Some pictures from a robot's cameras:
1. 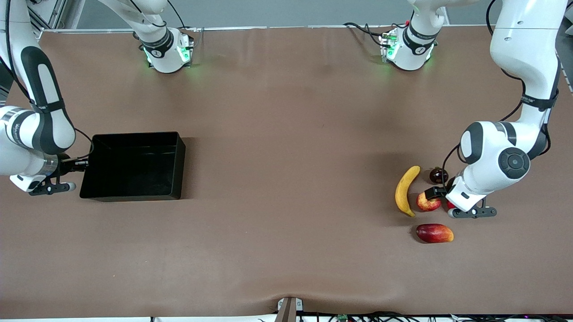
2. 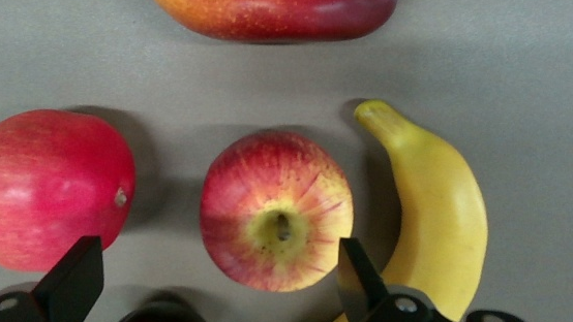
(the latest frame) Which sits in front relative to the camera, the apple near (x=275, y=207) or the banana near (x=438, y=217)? apple
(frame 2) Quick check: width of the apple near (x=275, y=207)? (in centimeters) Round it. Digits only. 7
